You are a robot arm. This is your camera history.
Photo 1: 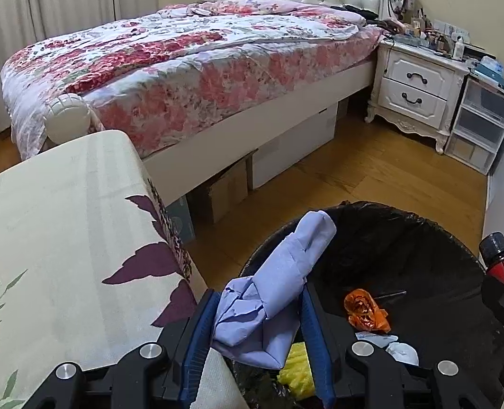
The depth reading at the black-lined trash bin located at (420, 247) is 11.7 inches.
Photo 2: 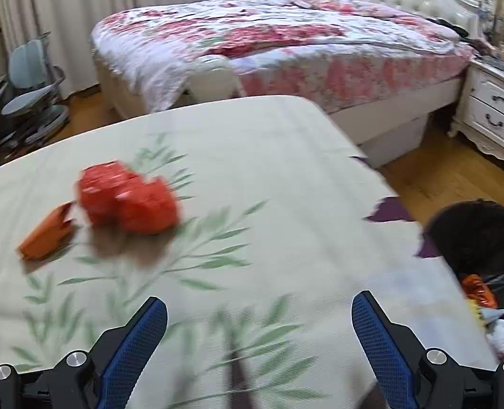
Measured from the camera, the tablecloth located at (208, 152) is 10.5 inches away.
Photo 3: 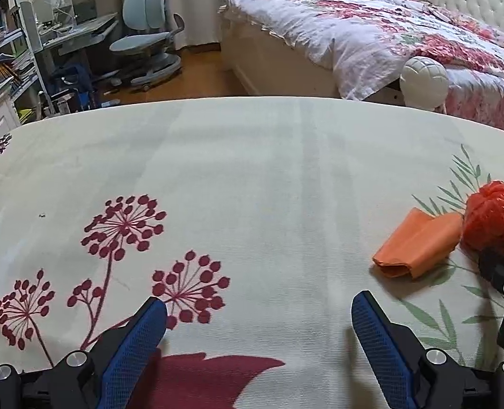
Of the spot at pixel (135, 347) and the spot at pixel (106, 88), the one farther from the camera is the spot at pixel (106, 88).
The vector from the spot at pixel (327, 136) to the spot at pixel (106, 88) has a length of 93.8 inches.
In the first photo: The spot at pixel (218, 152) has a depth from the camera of 34.8 inches.
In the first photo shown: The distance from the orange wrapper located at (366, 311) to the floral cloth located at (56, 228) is 13.0 inches.
